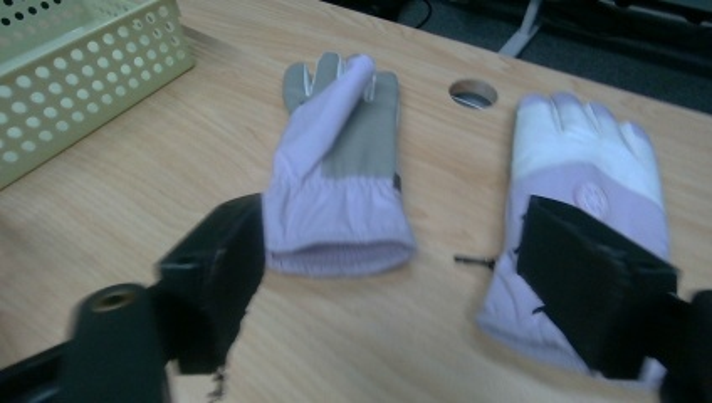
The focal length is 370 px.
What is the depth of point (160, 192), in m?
0.30
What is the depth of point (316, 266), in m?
0.25
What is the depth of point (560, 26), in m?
1.56
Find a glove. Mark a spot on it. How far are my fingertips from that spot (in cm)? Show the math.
Where the fingertips would meet: at (384, 222), depth ≈ 11.2 cm
Glove: at (336, 229), depth ≈ 23.6 cm
Ahead = object depth - fingertip depth = 23.6 - 11.2 = 12.4 cm
Right of the fingertips ≈ -2.1 cm
Down from the fingertips ≈ 1.2 cm
Straight-line distance = √(ahead² + right² + down²) = √(12.4² + (-2.1)² + 1.2²) = 12.6 cm
